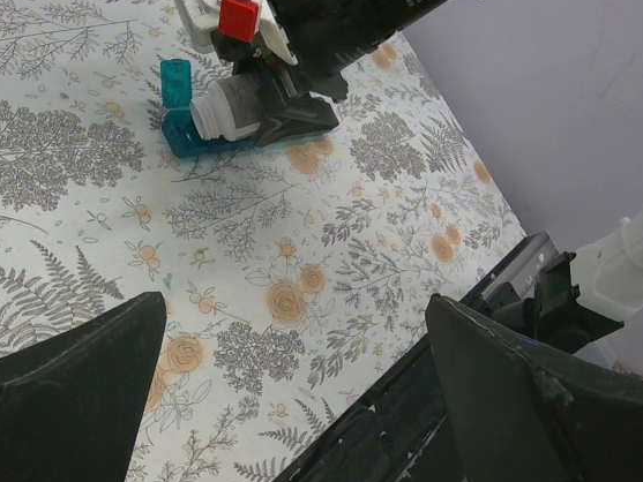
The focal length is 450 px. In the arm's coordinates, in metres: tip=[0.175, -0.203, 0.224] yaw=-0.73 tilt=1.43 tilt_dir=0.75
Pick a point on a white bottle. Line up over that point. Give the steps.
White bottle: at (229, 113)
Going straight down, the gripper lands at: (116, 405)
Error right in the picture ~ 0.022 m
Error up in the picture ~ 0.218 m
Picture right, in the arm's axes = (cos(yaw), sin(yaw)) = (cos(-0.73), sin(-0.73)) = (0.745, -0.667)
Picture up, in the arm's axes = (-sin(yaw), cos(yaw)) = (0.667, 0.745)
Move = error right * picture right + error up * picture up = 0.022 * (0.745, -0.667) + 0.218 * (0.667, 0.745) = (0.162, 0.148) m
Goal = tip + move = (0.175, -0.203) + (0.162, 0.148) = (0.337, -0.055) m
Length of the move = sqrt(0.162**2 + 0.148**2) = 0.219 m
Lined up before the move (within 0.02 m)? 0.219 >= 0.02, so no
